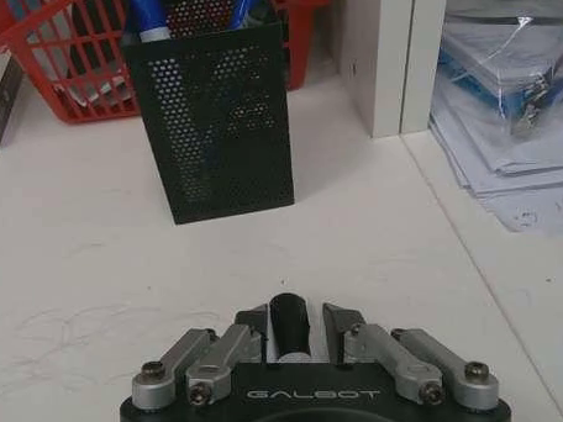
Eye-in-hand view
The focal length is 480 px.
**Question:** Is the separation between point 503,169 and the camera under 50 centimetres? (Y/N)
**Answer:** Y.

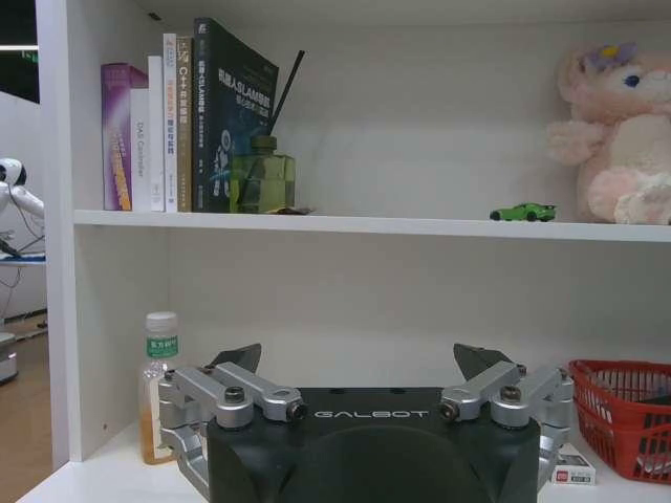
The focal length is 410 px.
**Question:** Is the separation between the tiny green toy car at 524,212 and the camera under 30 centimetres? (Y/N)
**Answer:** N.

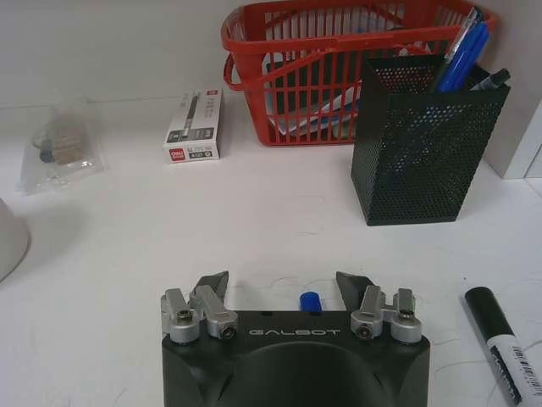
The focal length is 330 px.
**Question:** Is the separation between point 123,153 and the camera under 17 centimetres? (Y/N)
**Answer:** N.

